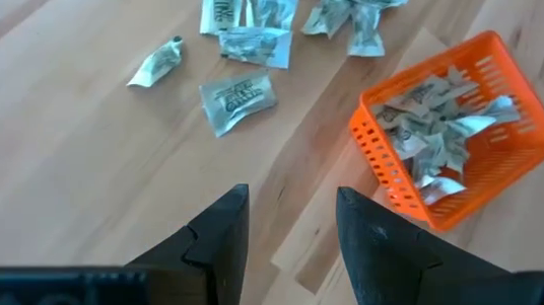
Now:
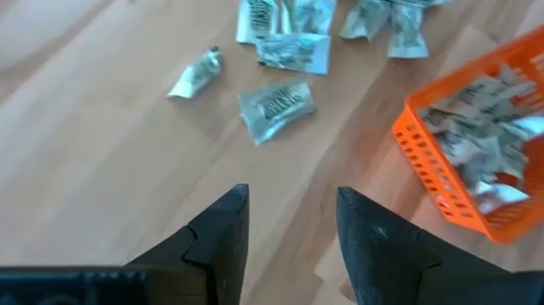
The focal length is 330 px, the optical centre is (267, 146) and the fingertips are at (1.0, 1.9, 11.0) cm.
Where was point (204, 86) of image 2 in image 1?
[165, 76]
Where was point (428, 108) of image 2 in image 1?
[383, 105]
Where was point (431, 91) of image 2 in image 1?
[386, 89]
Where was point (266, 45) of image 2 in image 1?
[229, 37]
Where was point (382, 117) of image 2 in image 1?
[340, 112]
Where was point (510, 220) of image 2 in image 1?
[450, 210]
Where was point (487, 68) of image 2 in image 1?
[437, 69]
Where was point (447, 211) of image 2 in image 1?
[396, 202]
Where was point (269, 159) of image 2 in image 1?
[229, 151]
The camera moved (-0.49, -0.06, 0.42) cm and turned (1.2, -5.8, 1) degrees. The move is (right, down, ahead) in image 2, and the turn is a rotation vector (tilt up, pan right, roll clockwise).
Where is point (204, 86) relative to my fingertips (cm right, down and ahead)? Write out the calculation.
Same point in image 1: (165, 76)
Lens distortion: small
Corrected for the turn = (165, 76) rotated by (-1.2, 5.8, -1) degrees = (200, 86)
Shift in x = 200 − 204 = -4 px, too small to triangulate
Depth ≈ 27.1 cm
Right of the camera = (x − centre x) × depth ÷ focal length = (204 − 267) × 27.1 ÷ 330 = -5.2 cm
Down from the camera = (y − centre y) × depth ÷ focal length = (86 − 146) × 27.1 ÷ 330 = -4.9 cm
Offset = (right, down, depth) − fingertips = (-5.2, -4.9, 27.1) − (1.0, 1.9, 11.0) = (-6.2, -6.8, 16.1) cm
Between the fingers? no
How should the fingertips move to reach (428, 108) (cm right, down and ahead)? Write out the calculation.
Same point in image 1: (383, 105)
Lens distortion: small
Corrected for the turn = (383, 105) rotated by (-1.2, 5.8, -1) degrees = (421, 108)
Shift in x = 421 − 428 = -7 px, too small to triangulate
Depth ≈ 26.7 cm
Right of the camera ≈ 13.2 cm
Down from the camera ≈ -3.1 cm
Offset = (right, down, depth) − fingertips = (13.2, -3.1, 26.7) − (1.0, 1.9, 11.0) = (12.2, -5.0, 15.7) cm
Between the fingers? no
